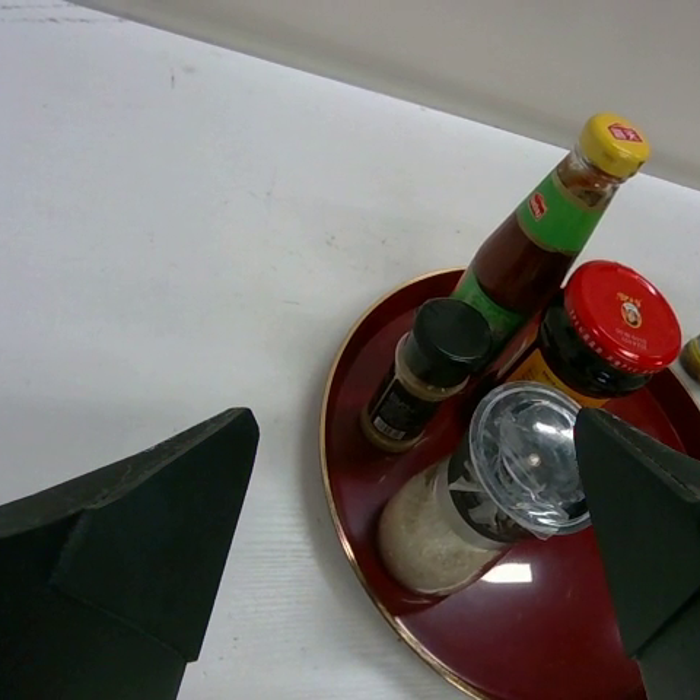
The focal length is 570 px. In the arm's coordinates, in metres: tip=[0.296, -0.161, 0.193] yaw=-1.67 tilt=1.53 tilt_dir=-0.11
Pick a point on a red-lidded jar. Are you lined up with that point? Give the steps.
Red-lidded jar: at (608, 334)
Spot straight below the gripper: (282, 592)
Offset right in the picture ≈ 0.111 m
Offset up in the picture ≈ 0.093 m
Picture right, in the arm's axes = (cos(yaw), sin(yaw)) = (cos(-1.67), sin(-1.67)) = (-0.099, -0.995)
Picture up, in the arm's axes = (-sin(yaw), cos(yaw)) = (0.995, -0.099)
Move = offset right * picture right + offset up * picture up = 0.111 * (-0.099, -0.995) + 0.093 * (0.995, -0.099) = (0.082, -0.120) m
Goal = tip + move = (0.296, -0.161) + (0.082, -0.120) = (0.378, -0.281) m
Distance to move = sqrt(0.082^2 + (-0.120)^2) = 0.145 m
Lined up (within 0.02 m)? 0.145 >= 0.02, so no
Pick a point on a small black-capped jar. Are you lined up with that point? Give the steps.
Small black-capped jar: at (446, 346)
Spot straight below the gripper: (282, 592)
Offset right in the picture ≈ 0.041 m
Offset up in the picture ≈ 0.086 m
Picture right, in the arm's axes = (cos(yaw), sin(yaw)) = (cos(-1.67), sin(-1.67)) = (-0.099, -0.995)
Picture up, in the arm's axes = (-sin(yaw), cos(yaw)) = (0.995, -0.099)
Move = offset right * picture right + offset up * picture up = 0.041 * (-0.099, -0.995) + 0.086 * (0.995, -0.099) = (0.082, -0.049) m
Goal = tip + move = (0.296, -0.161) + (0.082, -0.049) = (0.378, -0.210) m
Distance to move = sqrt(0.082^2 + (-0.049)^2) = 0.096 m
Lined up (within 0.02 m)? 0.096 >= 0.02, so no
